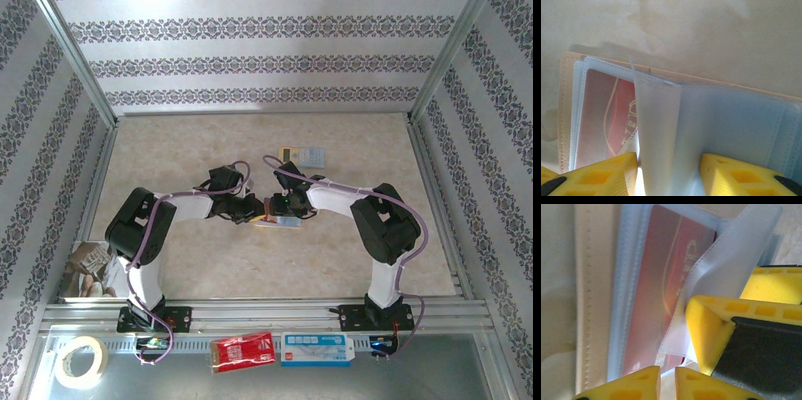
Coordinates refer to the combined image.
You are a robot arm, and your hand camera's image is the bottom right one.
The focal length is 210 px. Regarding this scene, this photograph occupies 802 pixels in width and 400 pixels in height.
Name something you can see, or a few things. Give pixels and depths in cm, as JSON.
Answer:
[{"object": "tan cover", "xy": [591, 277], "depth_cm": 7.9}, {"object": "dark red credit card", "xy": [659, 272], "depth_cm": 9.9}]

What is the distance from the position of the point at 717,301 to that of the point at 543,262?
0.252 feet

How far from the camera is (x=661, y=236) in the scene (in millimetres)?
93

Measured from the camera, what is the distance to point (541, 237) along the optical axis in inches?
2.58

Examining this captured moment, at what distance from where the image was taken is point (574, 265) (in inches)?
2.94

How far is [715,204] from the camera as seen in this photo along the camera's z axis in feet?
0.429

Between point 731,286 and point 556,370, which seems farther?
point 731,286

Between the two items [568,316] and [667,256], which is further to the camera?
[667,256]

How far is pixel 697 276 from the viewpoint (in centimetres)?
12.0

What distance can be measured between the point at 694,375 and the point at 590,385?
0.160 ft

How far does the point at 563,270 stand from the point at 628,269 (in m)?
0.024

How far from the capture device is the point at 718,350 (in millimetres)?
90

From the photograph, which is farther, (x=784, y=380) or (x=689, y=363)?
(x=689, y=363)

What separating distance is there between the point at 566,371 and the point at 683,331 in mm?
67

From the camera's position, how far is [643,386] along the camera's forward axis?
71 mm

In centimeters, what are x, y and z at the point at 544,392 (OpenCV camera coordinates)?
(-5.0, 3.5, 8.0)

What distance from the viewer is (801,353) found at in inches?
2.89

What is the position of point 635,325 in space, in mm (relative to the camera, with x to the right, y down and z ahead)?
(-17, 11, 97)
